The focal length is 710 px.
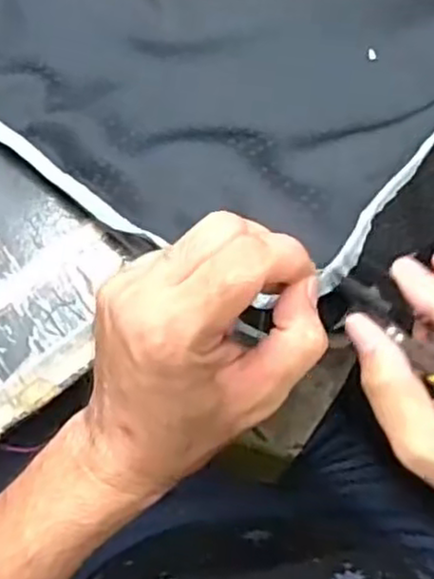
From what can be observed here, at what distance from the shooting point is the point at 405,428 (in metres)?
0.319

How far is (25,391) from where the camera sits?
1.510ft

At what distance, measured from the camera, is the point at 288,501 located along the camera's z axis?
0.518 meters

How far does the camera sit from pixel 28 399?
18.10 inches

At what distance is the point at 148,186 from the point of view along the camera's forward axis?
1.320 ft

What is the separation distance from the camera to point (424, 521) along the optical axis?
0.514m

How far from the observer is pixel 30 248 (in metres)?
0.471

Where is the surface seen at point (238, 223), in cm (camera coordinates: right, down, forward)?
(0.9, -2.8, 30.2)

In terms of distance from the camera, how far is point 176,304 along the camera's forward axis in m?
0.287

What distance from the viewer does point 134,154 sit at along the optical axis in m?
0.413
